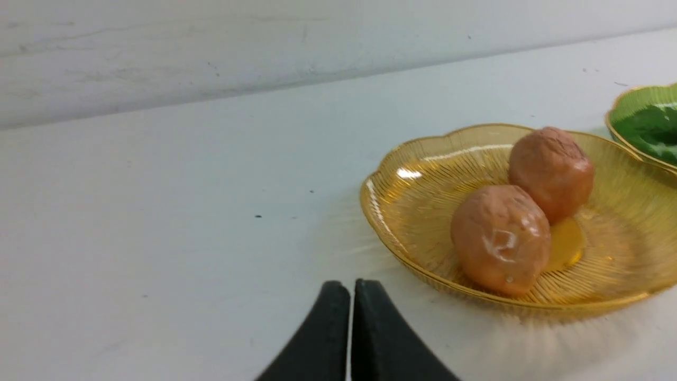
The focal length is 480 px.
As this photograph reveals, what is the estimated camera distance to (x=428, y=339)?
0.290 meters

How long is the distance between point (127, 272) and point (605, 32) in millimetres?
756

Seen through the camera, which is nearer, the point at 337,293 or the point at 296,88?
the point at 337,293

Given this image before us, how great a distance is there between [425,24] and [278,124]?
0.281 metres

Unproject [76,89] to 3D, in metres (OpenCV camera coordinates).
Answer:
(-0.342, -0.138, 0.621)

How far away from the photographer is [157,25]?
0.601 m

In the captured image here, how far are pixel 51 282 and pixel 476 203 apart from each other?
0.314m

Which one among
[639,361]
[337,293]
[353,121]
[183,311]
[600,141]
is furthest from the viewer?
[353,121]

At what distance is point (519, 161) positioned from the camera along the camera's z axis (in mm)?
373

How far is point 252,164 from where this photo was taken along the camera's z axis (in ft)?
1.636

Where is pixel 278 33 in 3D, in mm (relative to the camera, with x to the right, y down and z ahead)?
(-83, -220, 647)

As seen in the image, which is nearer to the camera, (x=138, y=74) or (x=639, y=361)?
(x=639, y=361)

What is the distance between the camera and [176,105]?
63.9 cm

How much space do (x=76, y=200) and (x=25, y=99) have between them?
0.254m

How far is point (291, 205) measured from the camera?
429 mm

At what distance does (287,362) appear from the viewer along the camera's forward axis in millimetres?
79

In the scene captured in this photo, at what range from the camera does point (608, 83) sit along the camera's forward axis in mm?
628

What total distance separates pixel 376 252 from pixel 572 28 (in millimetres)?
577

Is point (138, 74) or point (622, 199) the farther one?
point (138, 74)

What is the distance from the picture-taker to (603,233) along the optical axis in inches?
14.18

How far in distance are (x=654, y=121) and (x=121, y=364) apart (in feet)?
1.623

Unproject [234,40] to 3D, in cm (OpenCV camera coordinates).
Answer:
(-14.1, -20.7, 63.6)

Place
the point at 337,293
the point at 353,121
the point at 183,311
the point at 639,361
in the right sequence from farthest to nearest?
the point at 353,121
the point at 183,311
the point at 639,361
the point at 337,293
